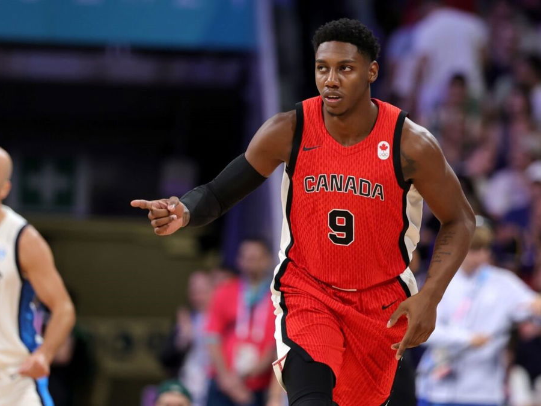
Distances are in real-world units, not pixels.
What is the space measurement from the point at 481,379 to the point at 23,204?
699 inches

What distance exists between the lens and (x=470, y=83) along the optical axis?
2585 centimetres

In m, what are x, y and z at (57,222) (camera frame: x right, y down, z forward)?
(-3.19, 0.29, 33.40)

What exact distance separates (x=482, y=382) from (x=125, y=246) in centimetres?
1791

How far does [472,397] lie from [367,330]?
6.39 metres

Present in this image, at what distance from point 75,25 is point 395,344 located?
54.8 ft

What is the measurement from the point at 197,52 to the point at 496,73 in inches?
164

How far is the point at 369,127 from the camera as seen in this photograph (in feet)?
34.3

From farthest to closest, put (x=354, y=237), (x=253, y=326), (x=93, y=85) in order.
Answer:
1. (x=93, y=85)
2. (x=253, y=326)
3. (x=354, y=237)

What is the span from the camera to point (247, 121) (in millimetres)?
29937

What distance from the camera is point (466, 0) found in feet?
89.8

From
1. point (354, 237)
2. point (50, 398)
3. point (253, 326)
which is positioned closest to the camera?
point (354, 237)

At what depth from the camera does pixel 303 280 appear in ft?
34.8

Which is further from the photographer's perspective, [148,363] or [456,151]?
[148,363]

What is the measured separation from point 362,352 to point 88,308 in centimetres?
2368

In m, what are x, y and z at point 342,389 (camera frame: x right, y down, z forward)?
(0.34, 0.88, 10.48)

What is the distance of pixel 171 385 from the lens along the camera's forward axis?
16.0 metres

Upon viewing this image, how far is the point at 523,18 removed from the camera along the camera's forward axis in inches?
1101

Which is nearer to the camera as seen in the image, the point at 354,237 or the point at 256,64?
the point at 354,237

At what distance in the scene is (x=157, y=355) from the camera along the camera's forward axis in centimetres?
3347

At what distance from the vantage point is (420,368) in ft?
58.4

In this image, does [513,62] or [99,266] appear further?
[99,266]

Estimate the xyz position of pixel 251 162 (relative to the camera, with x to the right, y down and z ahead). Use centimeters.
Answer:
(-9, -19, 1071)
